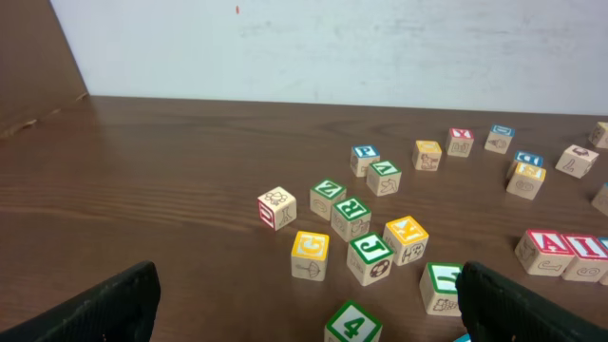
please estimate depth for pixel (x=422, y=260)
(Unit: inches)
11.7in.

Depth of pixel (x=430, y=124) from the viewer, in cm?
53.1cm.

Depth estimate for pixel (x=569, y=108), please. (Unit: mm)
563mm.

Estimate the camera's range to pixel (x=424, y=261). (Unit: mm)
296mm.

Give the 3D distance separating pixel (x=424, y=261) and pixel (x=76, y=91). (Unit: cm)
70.4cm.

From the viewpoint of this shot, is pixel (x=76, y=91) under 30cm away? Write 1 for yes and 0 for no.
0

